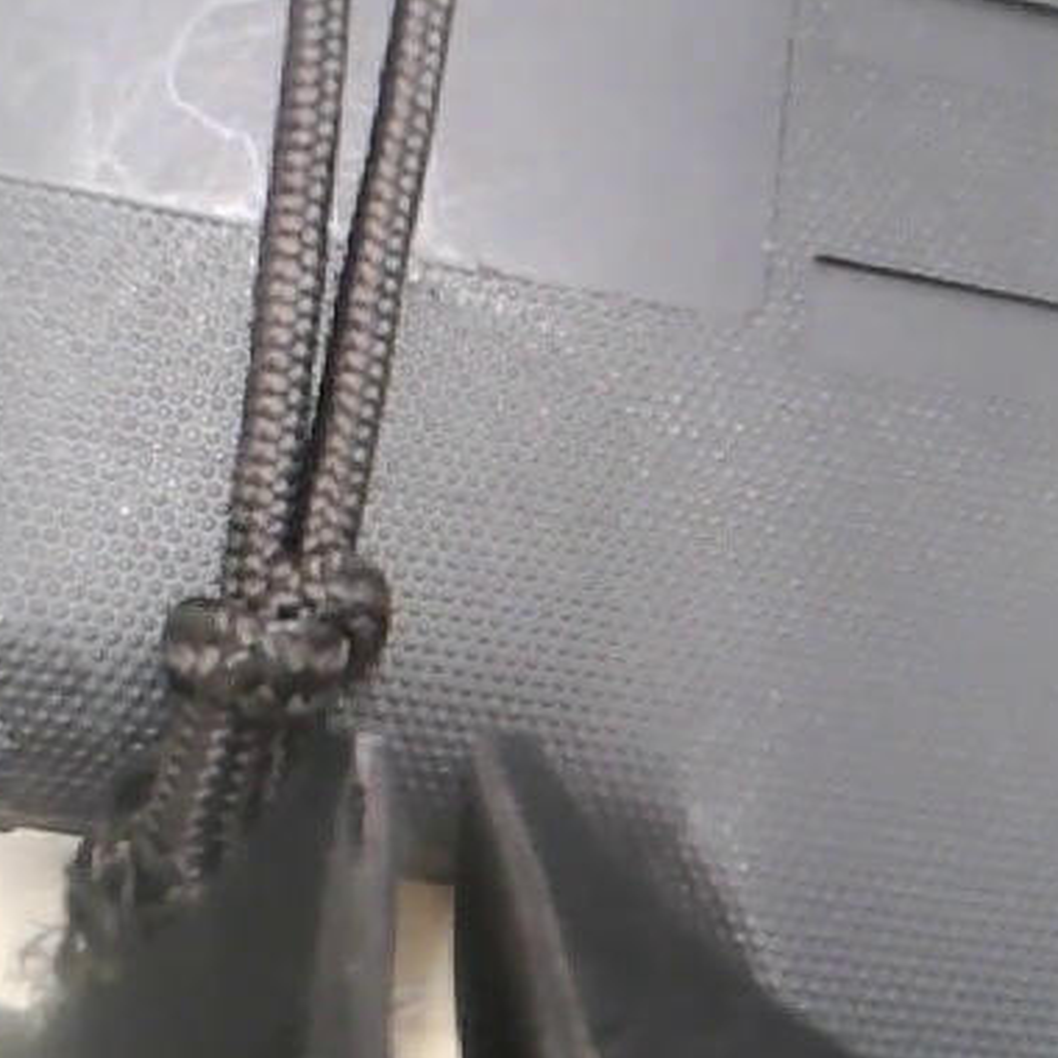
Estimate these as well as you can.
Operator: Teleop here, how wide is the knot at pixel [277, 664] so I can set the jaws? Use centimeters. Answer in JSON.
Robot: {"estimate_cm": 1}
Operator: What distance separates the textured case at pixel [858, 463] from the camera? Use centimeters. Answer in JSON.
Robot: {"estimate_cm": 15}
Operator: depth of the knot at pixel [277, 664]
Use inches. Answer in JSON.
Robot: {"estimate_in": 5}
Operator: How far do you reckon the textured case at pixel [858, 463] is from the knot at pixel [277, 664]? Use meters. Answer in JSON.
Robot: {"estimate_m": 0.07}
